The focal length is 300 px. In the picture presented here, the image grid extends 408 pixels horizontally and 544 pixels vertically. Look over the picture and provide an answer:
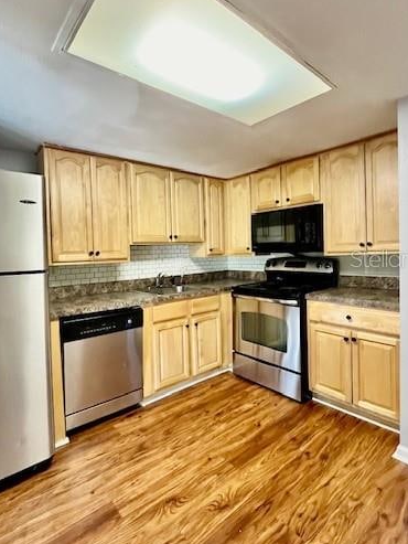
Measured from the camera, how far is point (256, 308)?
2.93 metres

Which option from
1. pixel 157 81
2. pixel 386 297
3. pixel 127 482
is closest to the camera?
pixel 157 81

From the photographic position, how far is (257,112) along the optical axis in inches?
72.4

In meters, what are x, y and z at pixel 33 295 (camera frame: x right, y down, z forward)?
(-1.02, 0.13, 1.74)

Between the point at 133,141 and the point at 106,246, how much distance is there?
2.97 ft

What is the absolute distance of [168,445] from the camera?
2098 millimetres

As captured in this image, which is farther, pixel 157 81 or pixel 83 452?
pixel 83 452

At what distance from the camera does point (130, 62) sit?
127 centimetres

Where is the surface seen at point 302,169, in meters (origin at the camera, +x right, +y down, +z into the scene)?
(0.92, -0.98, 2.81)

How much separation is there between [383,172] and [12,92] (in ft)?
8.38

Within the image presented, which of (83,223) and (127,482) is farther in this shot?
(83,223)

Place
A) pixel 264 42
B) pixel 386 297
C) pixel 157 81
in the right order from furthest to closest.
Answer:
pixel 386 297
pixel 157 81
pixel 264 42

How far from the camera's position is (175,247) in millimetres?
3494

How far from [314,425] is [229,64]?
7.94 ft

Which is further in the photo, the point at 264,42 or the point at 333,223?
the point at 333,223

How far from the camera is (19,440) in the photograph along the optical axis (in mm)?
1735

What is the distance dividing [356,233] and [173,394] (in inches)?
84.6

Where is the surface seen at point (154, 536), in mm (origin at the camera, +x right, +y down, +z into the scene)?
(-235, 1230, 1444)

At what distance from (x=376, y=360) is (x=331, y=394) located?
502 mm

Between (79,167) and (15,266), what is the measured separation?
1122 millimetres

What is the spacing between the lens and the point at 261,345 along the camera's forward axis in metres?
2.92

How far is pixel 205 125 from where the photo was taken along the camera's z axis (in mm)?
2011

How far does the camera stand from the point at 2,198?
1.57 m
